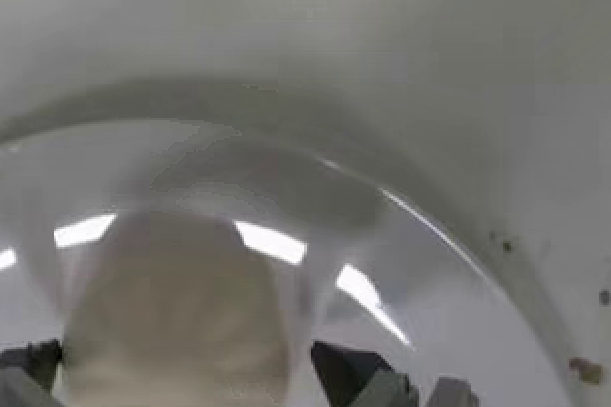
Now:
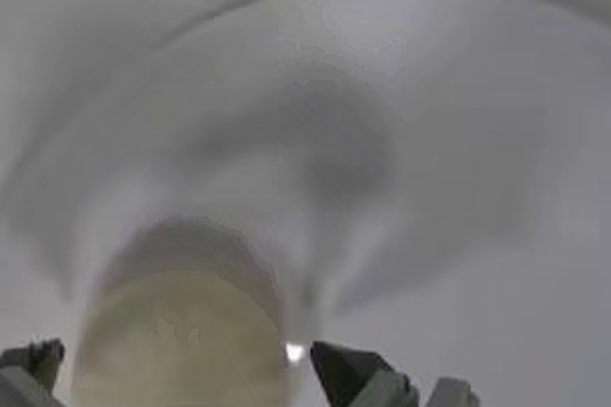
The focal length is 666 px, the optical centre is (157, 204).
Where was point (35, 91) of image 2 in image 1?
out of view
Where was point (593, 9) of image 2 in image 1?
[350, 135]
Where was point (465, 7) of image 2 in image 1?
[213, 146]
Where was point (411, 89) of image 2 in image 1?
[172, 223]
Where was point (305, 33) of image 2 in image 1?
[58, 174]
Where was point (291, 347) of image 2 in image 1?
out of view
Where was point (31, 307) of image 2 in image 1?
out of view
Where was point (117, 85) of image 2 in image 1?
out of view
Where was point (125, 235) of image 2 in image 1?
out of view
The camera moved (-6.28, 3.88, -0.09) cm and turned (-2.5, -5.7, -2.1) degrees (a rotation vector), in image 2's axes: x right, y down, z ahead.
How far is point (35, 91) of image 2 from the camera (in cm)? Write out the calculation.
Match in image 1: out of view, so can't triangulate
Estimated depth ≈ 26.4 cm
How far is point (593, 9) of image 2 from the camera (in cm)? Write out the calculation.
Match in image 1: (350, 135)
Lens distortion: small
Without the rotation = (350, 135) rotated by (2.5, 5.7, 2.1) degrees = (429, 111)
Parallax in x = 429 − 593 = -164 px
Pixels from centre = 429 − 157 = 272 px
Depth = (focal length × move right − pixels from centre × move ahead) ÷ parallax = (666 × (-6.28) − 272 × (-0.09)) ÷ (-164) = (-4182.48 − (-24.48)) ÷ (-164) = -4158 ÷ (-164) = 25.4 cm
